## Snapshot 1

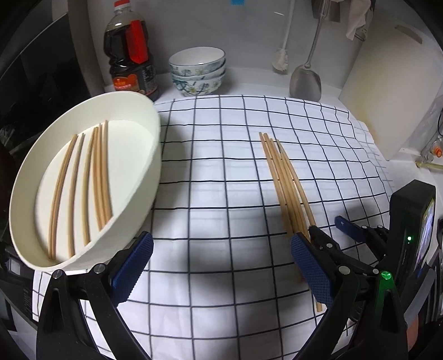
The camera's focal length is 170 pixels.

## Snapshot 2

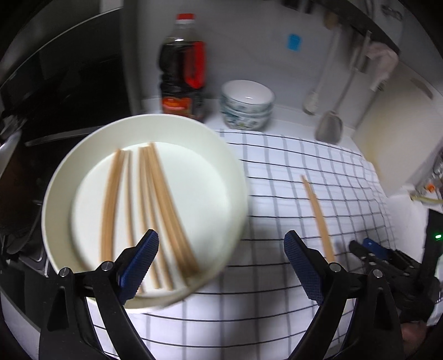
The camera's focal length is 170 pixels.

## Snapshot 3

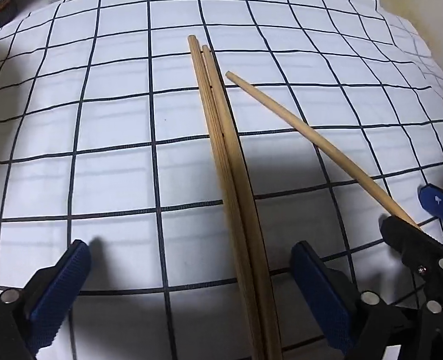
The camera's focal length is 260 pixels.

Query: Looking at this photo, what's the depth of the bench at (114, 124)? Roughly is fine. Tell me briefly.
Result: Depth: 0.14 meters.
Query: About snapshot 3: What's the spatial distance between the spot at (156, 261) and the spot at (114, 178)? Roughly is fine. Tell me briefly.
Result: Roughly 0.05 meters in a straight line.
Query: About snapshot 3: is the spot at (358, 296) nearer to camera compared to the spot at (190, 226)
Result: yep
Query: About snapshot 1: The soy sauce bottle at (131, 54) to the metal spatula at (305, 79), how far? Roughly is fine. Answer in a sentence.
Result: It's about 0.38 meters.
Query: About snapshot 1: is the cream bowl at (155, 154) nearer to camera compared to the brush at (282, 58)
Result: yep
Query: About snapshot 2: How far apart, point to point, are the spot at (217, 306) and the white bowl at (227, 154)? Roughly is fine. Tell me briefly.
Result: 0.21 meters
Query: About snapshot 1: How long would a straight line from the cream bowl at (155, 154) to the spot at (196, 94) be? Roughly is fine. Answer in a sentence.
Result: It comes to 0.22 meters.
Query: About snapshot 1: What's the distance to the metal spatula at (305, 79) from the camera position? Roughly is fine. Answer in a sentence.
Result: The metal spatula at (305, 79) sits about 0.31 meters away.
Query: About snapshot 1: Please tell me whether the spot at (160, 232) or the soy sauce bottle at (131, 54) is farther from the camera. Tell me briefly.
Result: Looks like the soy sauce bottle at (131, 54).
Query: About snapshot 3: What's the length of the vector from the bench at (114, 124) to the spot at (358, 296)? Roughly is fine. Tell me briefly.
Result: Straight line: 0.15 meters.
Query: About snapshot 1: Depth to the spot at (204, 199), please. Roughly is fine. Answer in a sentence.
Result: That's 0.22 meters.
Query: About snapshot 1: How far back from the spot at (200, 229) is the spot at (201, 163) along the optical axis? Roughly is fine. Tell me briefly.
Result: About 0.05 meters further away.
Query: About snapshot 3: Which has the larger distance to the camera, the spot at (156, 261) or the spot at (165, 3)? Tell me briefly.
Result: the spot at (165, 3)
